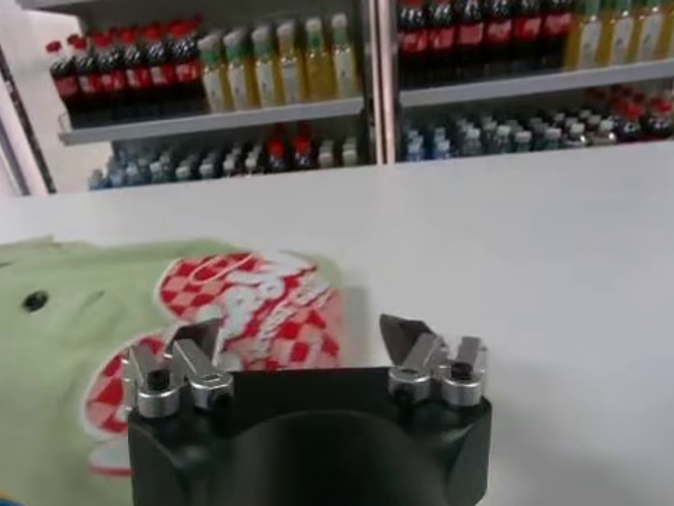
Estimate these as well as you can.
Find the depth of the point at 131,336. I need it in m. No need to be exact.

0.27 m.

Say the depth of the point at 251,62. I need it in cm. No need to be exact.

126 cm.

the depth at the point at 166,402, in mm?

159 mm.

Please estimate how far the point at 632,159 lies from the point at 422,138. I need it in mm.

948 mm.

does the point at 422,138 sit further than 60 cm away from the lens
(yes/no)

Yes.

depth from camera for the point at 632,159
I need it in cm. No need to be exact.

46 cm.

